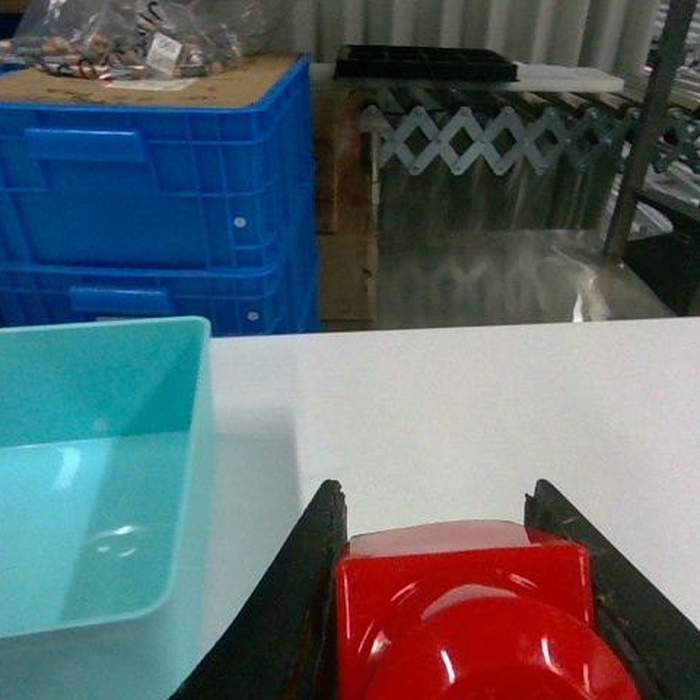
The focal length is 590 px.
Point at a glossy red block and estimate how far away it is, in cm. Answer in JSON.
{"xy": [473, 608], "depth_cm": 6.2}
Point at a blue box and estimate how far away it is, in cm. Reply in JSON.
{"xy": [94, 185], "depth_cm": 55.6}
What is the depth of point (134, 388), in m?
0.433
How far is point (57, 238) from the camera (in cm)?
58.9
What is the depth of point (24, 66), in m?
0.678
